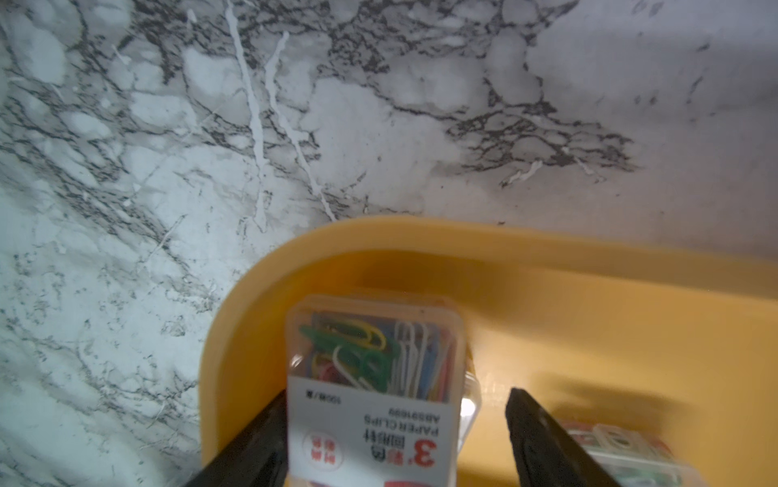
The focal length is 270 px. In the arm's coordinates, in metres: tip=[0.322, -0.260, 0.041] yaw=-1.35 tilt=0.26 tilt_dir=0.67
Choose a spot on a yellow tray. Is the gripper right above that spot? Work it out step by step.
Yellow tray: pixel (636, 337)
Going straight down, the gripper lands at: (398, 402)
Error right in the image ≈ 0.090 m
Error up in the image ≈ 0.015 m
Image right, in the arm's axes = (cos(yaw), sin(yaw)) = (cos(-1.35), sin(-1.35)) = (0.219, -0.976)
Image up, in the arm's axes = (-sin(yaw), cos(yaw)) = (0.976, 0.219)
Move = error right × image right + error up × image up = 0.090 × (0.219, -0.976) + 0.015 × (0.976, 0.219) = (0.034, -0.085) m
Target = tip + move = (0.322, -0.260) + (0.034, -0.085) = (0.356, -0.345) m
Distance to move = √(0.034² + (-0.085)²) = 0.092 m
Lined up (within 0.02 m)? 0.092 ≥ 0.02, so no
